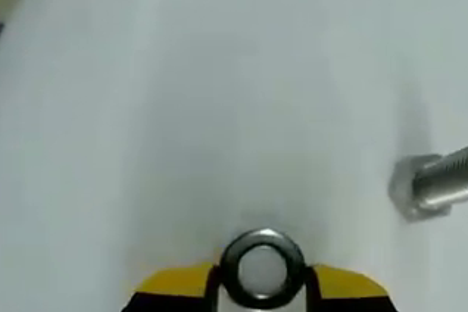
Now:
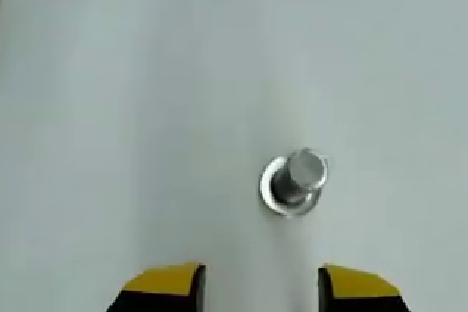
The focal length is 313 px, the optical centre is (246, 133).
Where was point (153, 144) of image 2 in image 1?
[257, 105]
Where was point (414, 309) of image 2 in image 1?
out of view
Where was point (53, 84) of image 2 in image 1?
[121, 11]
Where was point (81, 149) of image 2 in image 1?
[149, 96]
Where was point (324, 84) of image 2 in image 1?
[460, 75]
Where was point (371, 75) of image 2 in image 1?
out of view
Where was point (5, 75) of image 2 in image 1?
out of view
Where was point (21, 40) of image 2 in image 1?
out of view
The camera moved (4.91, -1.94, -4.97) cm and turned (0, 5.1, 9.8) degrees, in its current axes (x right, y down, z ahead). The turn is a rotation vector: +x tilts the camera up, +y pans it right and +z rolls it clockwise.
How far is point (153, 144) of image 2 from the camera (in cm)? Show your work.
In image 1: (257, 105)
Lens distortion: small
Without the rotation = (257, 105) rotated by (0, -5.1, -9.8) degrees = (224, 106)
Shift in x = 224 - 153 = 71 px
Pixels from centre = 224 - 246 = -22 px
Depth = (focal length * move right - pixels from centre * move ahead) / shift = (313 * 4.91 - (-22) * (-4.97)) / 71 = (1536.83 - 109.34) / 71 = 1427.49 / 71 = 20.1 cm
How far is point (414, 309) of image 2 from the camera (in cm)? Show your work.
In image 1: out of view, so can't triangulate
Depth by eye ~ 16.1 cm
